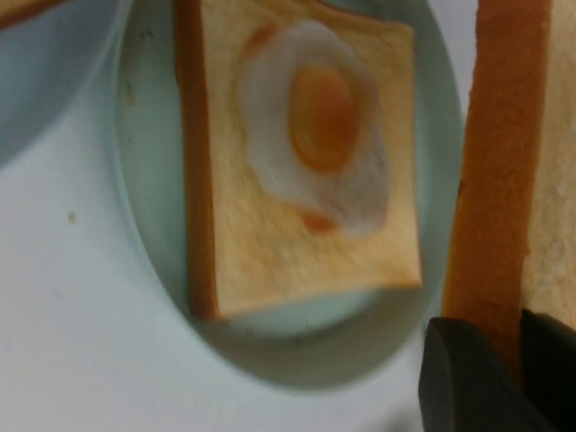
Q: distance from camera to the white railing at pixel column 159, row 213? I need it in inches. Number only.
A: not in view
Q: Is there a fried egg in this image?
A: yes
